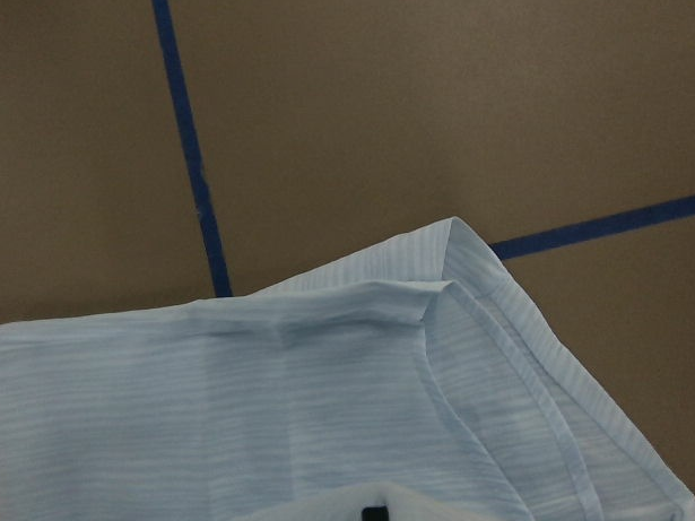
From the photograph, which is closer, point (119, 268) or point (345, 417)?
point (345, 417)

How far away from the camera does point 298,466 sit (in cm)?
27.8

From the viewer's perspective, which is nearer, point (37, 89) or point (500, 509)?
point (500, 509)

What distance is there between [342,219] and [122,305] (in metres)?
0.14

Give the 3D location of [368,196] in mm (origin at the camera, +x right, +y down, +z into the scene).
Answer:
(12, -35, 283)

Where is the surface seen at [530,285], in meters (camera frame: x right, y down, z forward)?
(0.094, 0.013, 0.269)

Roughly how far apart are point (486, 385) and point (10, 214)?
0.29m

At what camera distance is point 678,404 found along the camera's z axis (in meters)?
0.26

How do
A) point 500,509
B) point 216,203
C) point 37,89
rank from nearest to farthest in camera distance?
point 500,509, point 216,203, point 37,89

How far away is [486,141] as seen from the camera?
0.906 ft

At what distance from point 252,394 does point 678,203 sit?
0.790 feet

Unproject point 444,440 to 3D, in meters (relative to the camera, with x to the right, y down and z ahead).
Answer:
(0.050, 0.093, 0.270)

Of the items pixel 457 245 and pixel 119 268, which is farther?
pixel 119 268

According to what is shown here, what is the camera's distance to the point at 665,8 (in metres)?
0.27

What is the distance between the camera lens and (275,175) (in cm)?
29.1

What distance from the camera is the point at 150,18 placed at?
0.31 metres

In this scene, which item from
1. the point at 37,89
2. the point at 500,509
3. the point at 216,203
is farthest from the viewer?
the point at 37,89

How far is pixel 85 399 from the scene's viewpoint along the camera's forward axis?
295 millimetres

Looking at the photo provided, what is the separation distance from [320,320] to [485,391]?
9.3 cm

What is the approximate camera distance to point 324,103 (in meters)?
0.29

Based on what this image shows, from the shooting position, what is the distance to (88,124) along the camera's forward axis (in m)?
0.31

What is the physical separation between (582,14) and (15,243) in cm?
34.3
